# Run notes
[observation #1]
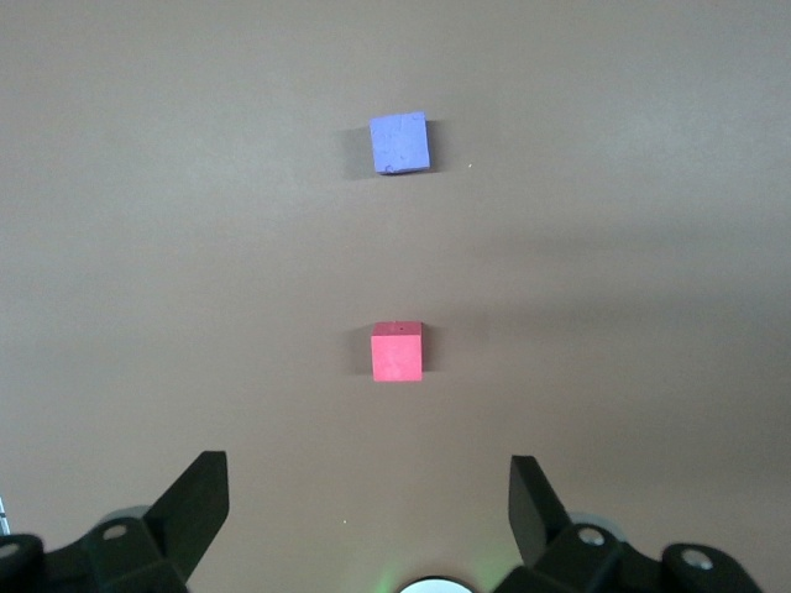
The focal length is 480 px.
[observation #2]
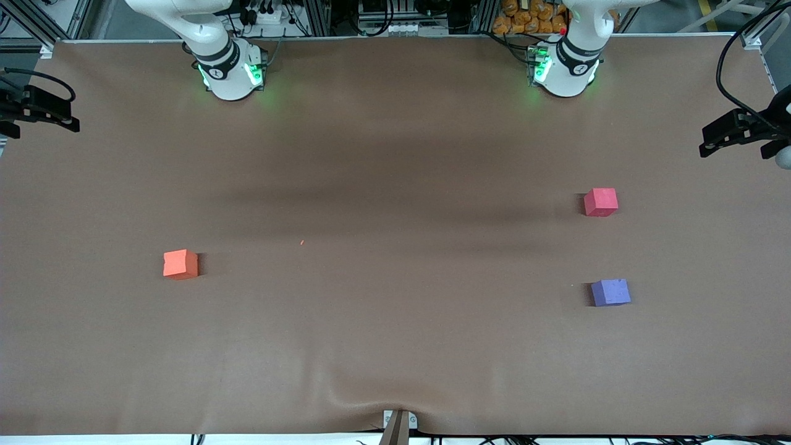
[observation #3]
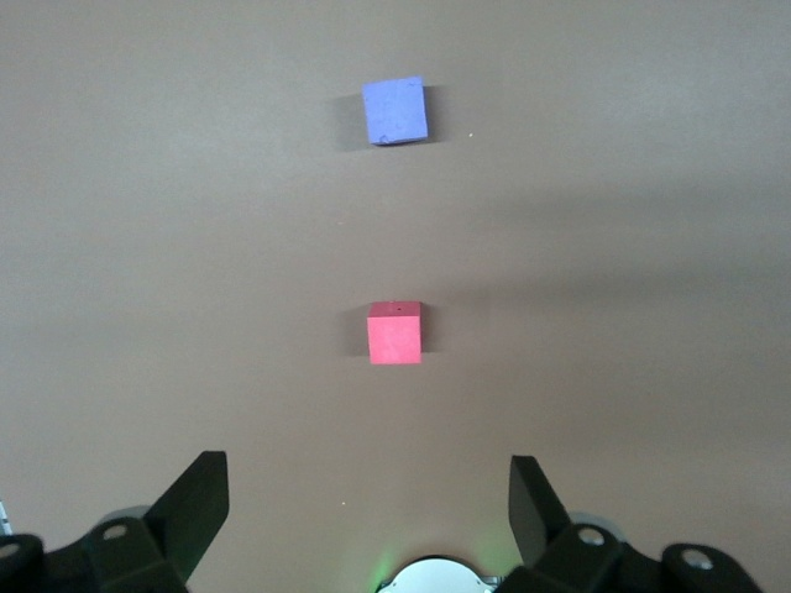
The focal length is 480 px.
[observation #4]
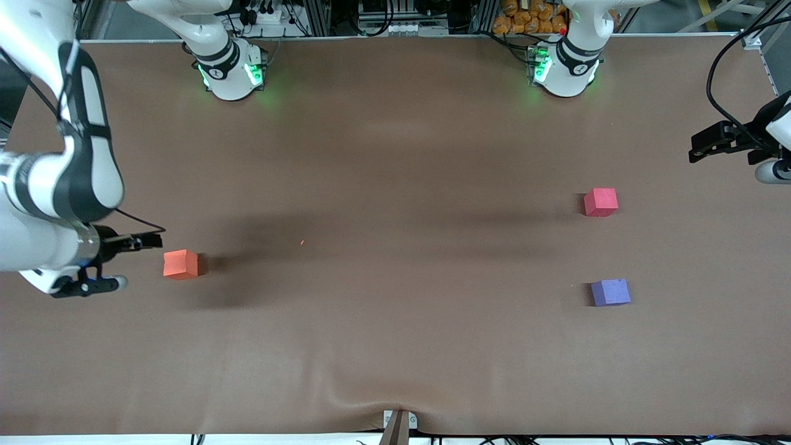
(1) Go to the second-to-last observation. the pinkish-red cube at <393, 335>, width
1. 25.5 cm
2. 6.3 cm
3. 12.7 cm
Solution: 2
